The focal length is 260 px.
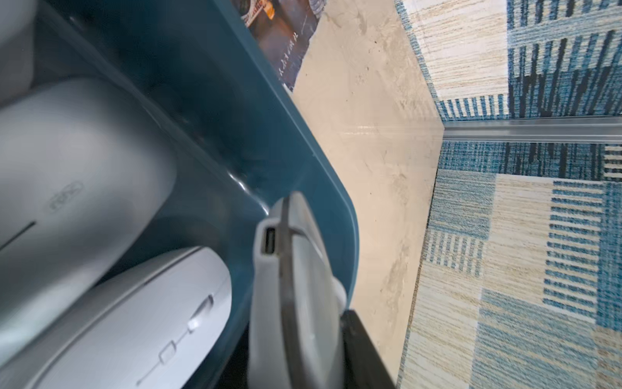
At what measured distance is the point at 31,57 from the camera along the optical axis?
0.082 metres

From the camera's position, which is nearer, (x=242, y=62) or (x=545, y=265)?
(x=242, y=62)

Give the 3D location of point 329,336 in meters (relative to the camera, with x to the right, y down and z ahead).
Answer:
(0.004, 0.033, 0.068)

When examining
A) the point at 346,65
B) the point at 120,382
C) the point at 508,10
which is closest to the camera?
the point at 120,382

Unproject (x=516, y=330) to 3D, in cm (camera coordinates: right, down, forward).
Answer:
(36.0, 22.0, 48.1)

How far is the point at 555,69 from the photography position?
37.7cm

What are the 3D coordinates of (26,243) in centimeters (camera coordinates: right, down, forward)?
(-8.3, 1.3, 7.5)

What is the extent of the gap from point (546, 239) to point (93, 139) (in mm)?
640

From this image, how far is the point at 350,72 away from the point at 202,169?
0.560 ft

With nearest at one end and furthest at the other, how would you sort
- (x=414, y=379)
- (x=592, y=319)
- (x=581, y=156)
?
(x=592, y=319) < (x=581, y=156) < (x=414, y=379)

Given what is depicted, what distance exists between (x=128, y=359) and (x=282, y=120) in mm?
102

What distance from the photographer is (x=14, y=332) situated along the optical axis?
7.7cm

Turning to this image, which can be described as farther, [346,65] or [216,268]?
[346,65]

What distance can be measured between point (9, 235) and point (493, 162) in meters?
0.675

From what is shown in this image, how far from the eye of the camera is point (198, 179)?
137mm

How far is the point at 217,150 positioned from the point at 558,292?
0.592 metres

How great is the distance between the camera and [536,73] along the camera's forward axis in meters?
0.392

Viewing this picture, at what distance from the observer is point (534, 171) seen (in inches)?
20.05

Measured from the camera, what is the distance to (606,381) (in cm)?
41.3

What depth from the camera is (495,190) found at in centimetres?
54.1

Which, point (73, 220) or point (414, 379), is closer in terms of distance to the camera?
point (73, 220)

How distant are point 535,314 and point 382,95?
45.7 cm

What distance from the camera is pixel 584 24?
30.4cm
